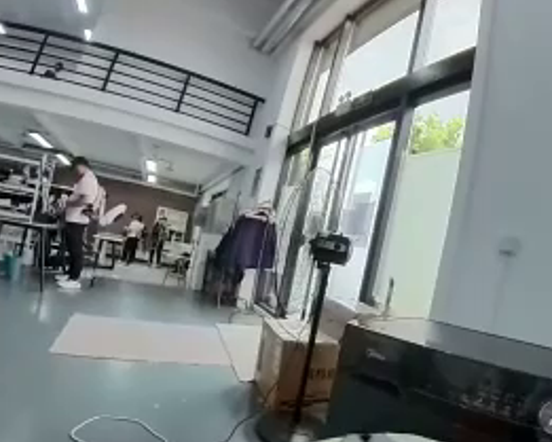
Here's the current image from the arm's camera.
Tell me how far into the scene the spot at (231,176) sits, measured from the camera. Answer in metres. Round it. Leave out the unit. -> 7.1
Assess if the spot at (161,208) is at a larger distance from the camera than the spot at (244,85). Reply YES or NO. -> YES.
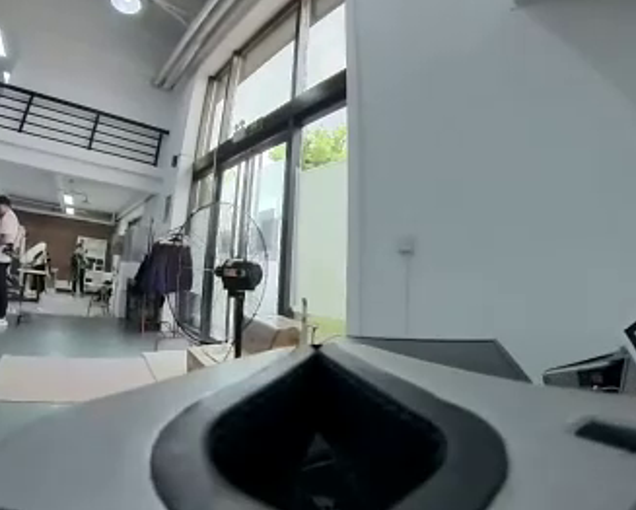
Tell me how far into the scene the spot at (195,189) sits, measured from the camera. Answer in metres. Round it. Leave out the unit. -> 4.7
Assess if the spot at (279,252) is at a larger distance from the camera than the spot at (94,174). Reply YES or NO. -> NO.
